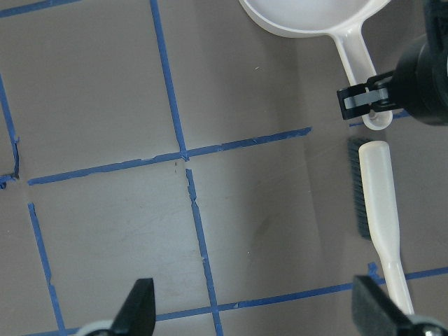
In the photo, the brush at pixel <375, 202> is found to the right of the gripper.
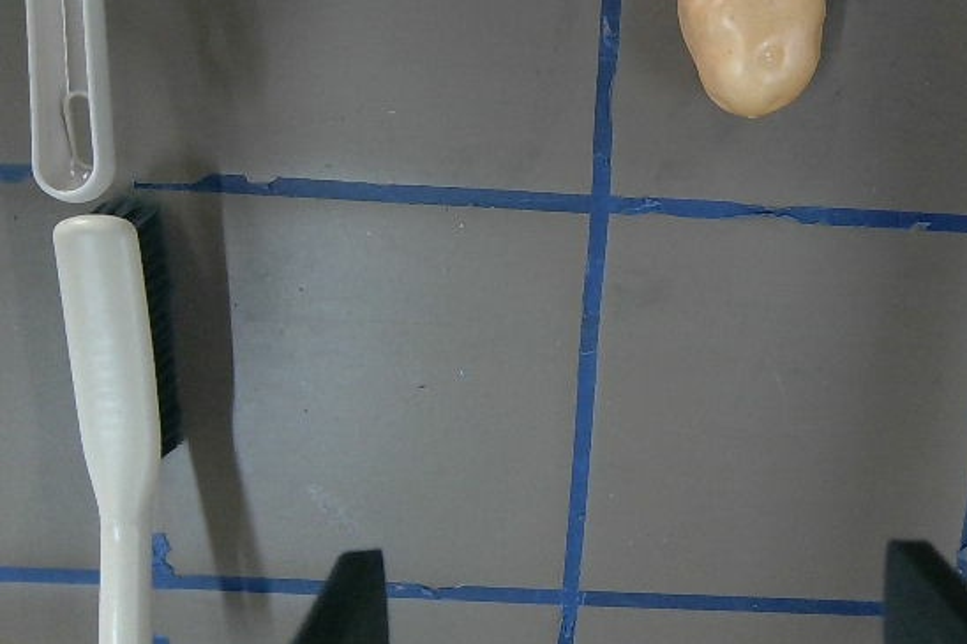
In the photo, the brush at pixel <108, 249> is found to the left of the gripper.
